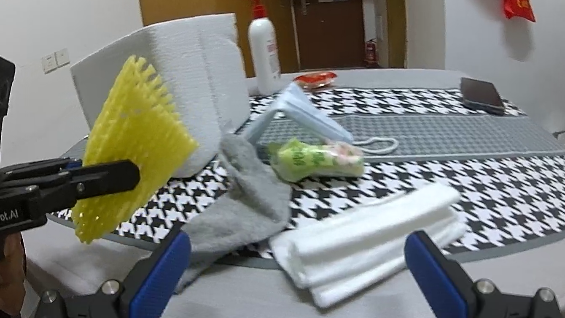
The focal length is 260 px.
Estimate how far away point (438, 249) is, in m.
0.086
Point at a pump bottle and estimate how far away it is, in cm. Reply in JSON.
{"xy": [263, 51], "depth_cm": 43.2}
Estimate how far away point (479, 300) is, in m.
0.057
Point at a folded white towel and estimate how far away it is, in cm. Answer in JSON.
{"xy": [372, 233], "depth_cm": 13.4}
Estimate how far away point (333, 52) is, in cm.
367.6
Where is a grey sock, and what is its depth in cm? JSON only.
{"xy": [250, 207], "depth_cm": 20.8}
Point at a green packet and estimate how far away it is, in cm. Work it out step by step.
Pixel: (318, 159)
Edges: (270, 163), (363, 154)
Size in the image = √((363 - 270)² + (163 - 154)²) = 93 px
Actual size ≈ 8.1 cm
Depth = focal length × actual size / size in the image = 260 × 8.1 / 93 = 22.6 cm
